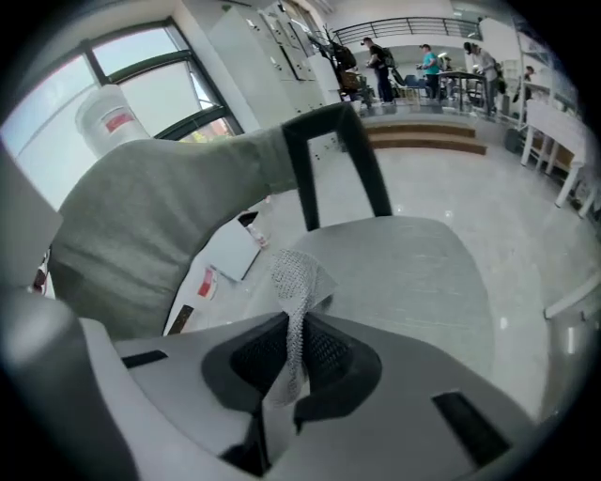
> Depth to the cloth seen at (x=294, y=283), please. [centimetres] Just the number.
9.6
> Checking: how far is the cloth seen at (x=294, y=283) from the seat seen at (x=412, y=272) (centimetres)? Just the number.
16.2
> What's the straight distance from the spot at (x=215, y=176) over to the spot at (x=275, y=189) (centimetres)? Just the number.
11.3
> Depth of the seat seen at (x=412, y=272) from the viewer (centimetres)? Just the number.
15.2
